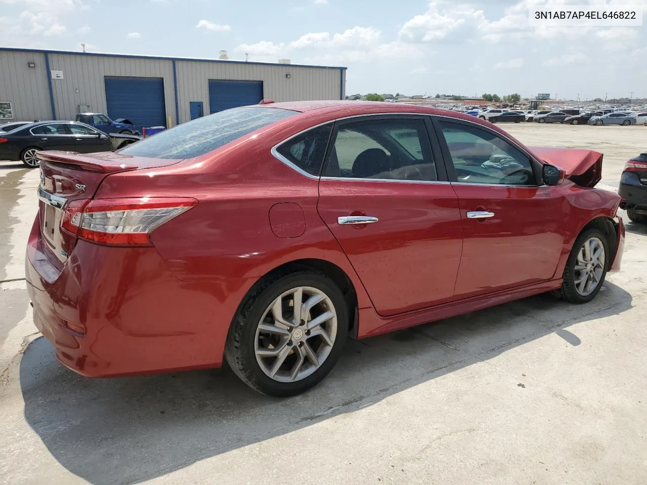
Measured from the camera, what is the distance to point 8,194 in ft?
34.1

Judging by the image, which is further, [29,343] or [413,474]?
[29,343]

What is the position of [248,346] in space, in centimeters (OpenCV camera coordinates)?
(-39, 54, 273)

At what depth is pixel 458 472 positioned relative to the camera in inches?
95.7

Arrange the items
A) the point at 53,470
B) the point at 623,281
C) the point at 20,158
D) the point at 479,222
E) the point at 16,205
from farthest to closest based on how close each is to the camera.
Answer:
the point at 20,158, the point at 16,205, the point at 623,281, the point at 479,222, the point at 53,470

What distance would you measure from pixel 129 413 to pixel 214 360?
1.97ft

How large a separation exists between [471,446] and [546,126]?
50561 mm

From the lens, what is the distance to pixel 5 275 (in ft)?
16.9

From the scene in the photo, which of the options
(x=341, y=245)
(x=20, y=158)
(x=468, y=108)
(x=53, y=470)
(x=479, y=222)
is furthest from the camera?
(x=468, y=108)

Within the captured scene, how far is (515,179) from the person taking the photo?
396 centimetres

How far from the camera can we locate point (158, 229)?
2396mm

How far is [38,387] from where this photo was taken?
3.07m

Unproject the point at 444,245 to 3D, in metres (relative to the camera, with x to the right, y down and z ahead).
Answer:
(0.78, 0.02, 3.39)

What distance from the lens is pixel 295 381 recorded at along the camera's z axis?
2.98 m

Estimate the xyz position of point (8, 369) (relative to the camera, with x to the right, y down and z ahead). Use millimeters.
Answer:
(-1963, 789, 3275)

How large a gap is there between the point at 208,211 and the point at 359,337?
4.17ft

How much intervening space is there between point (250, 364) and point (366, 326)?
0.79 m

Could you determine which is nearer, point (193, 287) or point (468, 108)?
point (193, 287)

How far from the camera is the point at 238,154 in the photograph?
273 centimetres

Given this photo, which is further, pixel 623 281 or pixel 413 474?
pixel 623 281

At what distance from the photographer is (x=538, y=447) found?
8.63 ft

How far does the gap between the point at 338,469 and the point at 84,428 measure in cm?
132

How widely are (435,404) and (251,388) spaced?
1042mm
